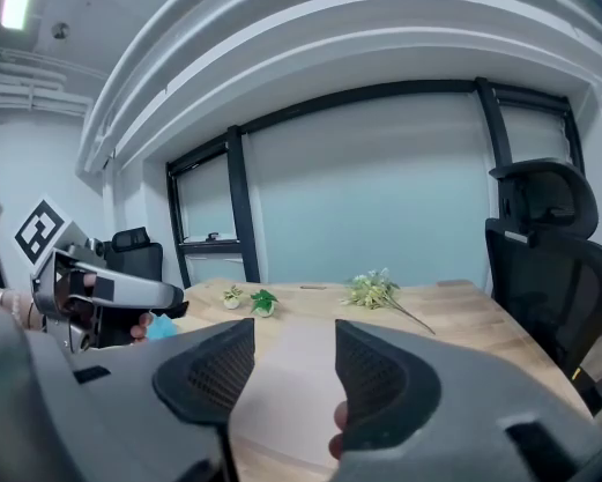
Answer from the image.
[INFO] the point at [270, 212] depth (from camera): 120.2 cm
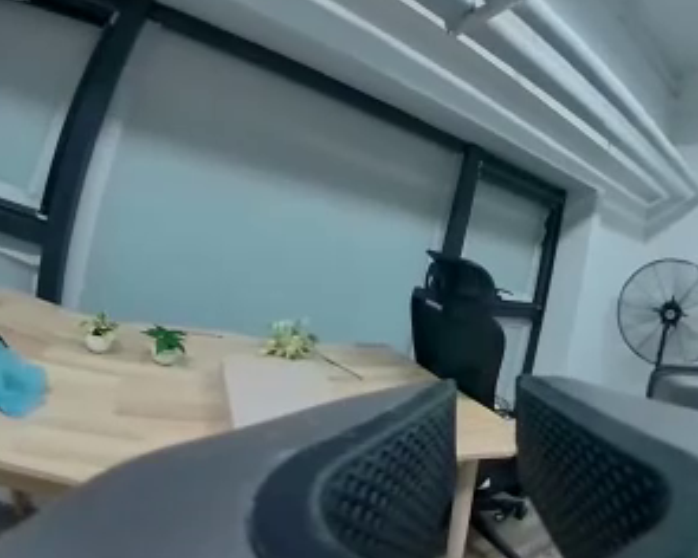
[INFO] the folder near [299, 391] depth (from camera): 80.6 cm
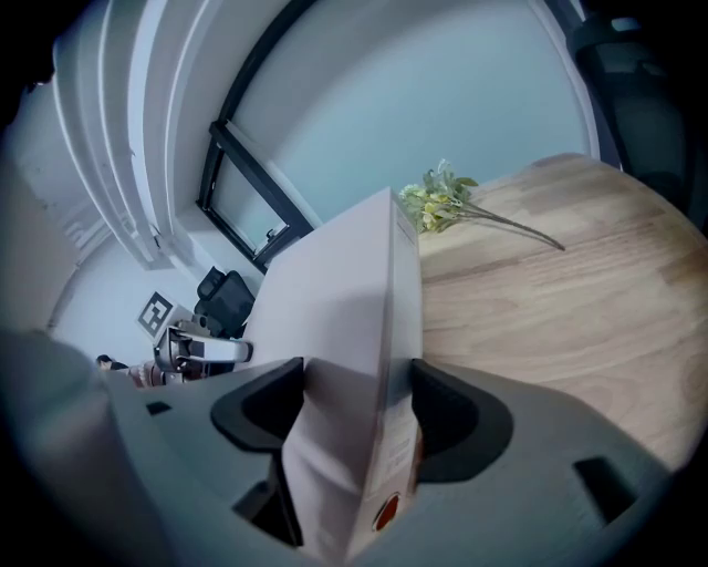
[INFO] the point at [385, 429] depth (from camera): 6.3 cm
